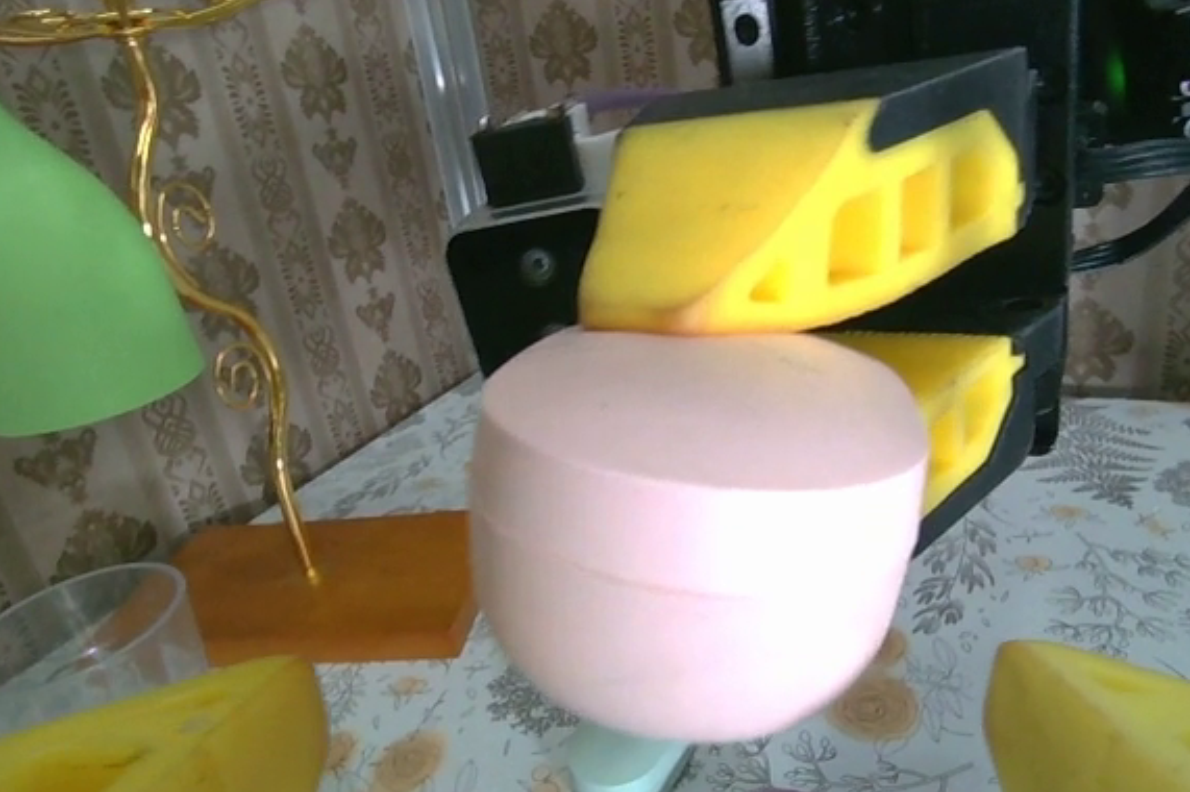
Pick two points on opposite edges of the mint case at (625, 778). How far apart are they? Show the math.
Physical size ~ 4.3 cm
Endpoints: (564, 765), (672, 788)
Size in pixels = sqrt((672 - 564)**2 + (788 - 765)**2) = 110 px
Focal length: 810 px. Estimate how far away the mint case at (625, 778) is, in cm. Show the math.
Distance = focal length * physical size / size in pixels = 810 * 4.3 / 110 = 31.7 cm
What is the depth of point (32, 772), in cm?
6.9
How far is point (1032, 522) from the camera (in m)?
0.458
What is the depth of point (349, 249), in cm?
68.4
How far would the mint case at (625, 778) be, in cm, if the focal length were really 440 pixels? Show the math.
Distance = focal length * physical size / size in pixels = 440 * 4.3 / 110 = 17.2 cm
